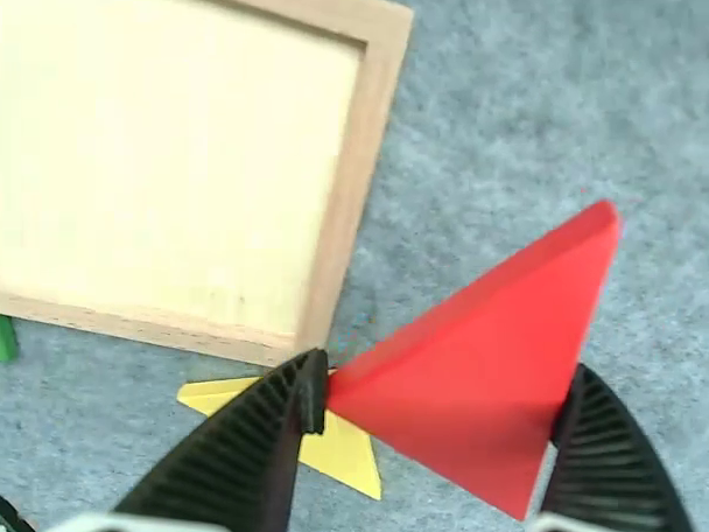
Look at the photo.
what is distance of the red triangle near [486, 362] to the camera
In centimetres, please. 10.4cm
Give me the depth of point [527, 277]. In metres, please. 0.093m
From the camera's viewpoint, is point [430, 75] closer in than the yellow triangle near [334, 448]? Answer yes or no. Yes
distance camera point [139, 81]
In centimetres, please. 15.0cm
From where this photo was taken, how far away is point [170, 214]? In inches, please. 6.7in
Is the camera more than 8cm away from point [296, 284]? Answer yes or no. Yes
